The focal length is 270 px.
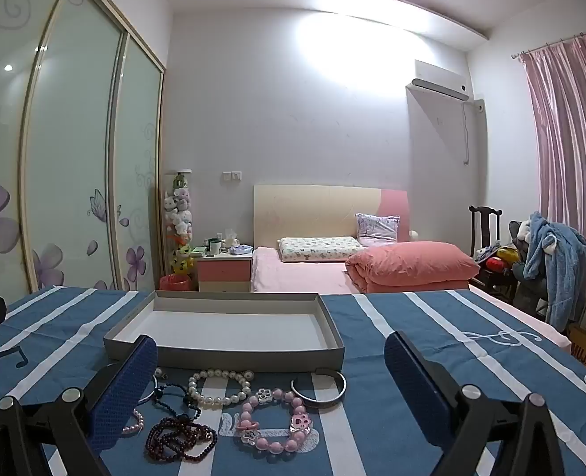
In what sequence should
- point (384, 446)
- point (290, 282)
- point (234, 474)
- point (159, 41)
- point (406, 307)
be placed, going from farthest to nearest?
point (159, 41) → point (290, 282) → point (406, 307) → point (384, 446) → point (234, 474)

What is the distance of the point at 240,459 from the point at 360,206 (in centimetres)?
240.9

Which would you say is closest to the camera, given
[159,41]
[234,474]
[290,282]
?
[234,474]

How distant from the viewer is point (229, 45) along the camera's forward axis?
84.81 inches

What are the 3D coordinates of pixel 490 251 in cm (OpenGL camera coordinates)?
(182.4, -8.7, -204.1)

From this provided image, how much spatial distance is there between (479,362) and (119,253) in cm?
189.3

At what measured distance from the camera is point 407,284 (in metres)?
1.28

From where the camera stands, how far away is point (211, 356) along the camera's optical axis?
29.6 cm

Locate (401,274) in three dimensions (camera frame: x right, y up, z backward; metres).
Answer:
(0.542, -0.172, -1.279)

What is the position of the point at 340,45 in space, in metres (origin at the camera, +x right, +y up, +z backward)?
(0.526, 1.969, -2.269)

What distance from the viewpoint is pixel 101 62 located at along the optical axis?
43.31 inches

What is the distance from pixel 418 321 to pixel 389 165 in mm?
2327

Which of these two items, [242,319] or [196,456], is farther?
[242,319]

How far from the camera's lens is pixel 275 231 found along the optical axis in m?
2.38

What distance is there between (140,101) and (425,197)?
2.77 metres

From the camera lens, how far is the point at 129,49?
1.37 meters

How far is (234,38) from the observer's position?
214.6cm

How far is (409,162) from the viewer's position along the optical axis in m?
2.51

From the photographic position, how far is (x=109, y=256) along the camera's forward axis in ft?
4.73

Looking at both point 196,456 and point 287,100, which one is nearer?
point 196,456

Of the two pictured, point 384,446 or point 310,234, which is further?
point 310,234

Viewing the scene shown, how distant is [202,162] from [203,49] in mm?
1205

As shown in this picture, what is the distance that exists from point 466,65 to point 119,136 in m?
3.82
